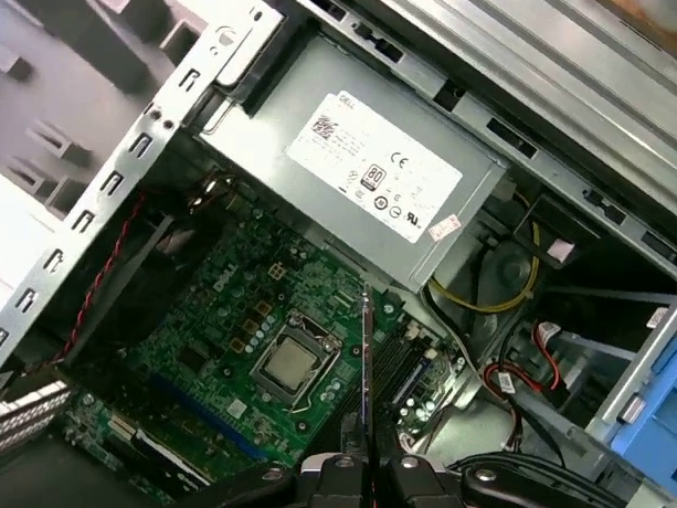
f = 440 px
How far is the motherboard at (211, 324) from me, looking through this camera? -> 35.4 cm
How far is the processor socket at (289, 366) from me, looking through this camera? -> 34.8 cm
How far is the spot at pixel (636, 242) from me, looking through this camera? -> 20.6 cm
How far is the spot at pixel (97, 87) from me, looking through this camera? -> 36.8 cm
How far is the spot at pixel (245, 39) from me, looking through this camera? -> 20.6 cm
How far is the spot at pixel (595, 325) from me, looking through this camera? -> 27.0 cm
